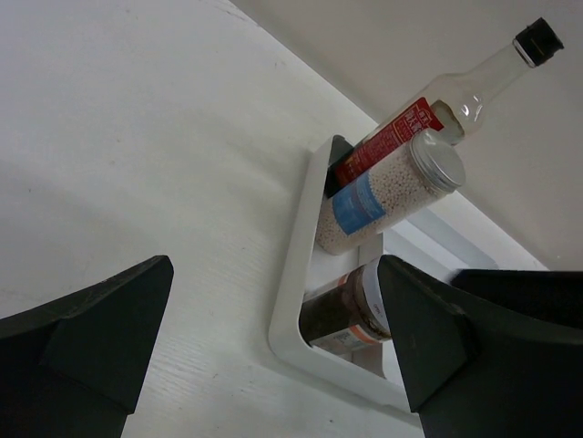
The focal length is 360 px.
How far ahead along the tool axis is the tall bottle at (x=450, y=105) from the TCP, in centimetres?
20.0 centimetres.
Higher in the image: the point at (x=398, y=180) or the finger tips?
The point at (x=398, y=180).
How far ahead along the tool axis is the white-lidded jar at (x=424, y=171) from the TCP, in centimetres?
13.2 centimetres.
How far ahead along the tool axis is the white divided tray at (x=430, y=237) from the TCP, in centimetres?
23.9 centimetres.
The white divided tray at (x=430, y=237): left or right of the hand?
Right.
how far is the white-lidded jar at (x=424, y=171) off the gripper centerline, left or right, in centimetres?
Right by 11.7 centimetres.
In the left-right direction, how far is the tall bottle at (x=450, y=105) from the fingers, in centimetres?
Right by 15.3 centimetres.
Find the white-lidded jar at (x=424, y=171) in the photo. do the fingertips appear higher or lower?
Lower.
